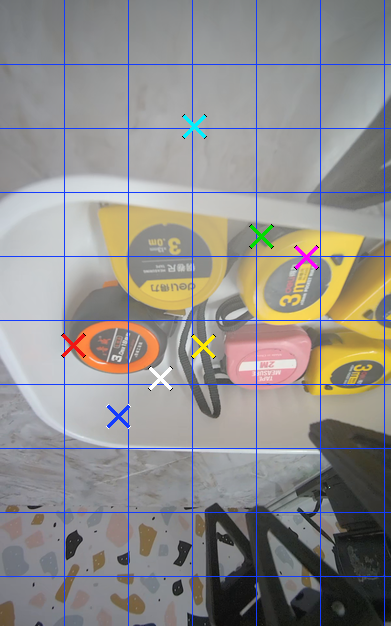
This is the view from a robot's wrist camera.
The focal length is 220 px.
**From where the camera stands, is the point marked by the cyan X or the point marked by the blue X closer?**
point marked by the cyan X

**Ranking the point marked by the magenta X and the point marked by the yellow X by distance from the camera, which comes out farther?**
point marked by the yellow X

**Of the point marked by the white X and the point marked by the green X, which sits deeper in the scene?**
point marked by the white X

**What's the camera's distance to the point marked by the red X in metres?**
0.128

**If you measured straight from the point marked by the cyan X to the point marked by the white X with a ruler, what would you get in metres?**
0.165

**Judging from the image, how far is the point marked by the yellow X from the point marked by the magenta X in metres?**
0.084

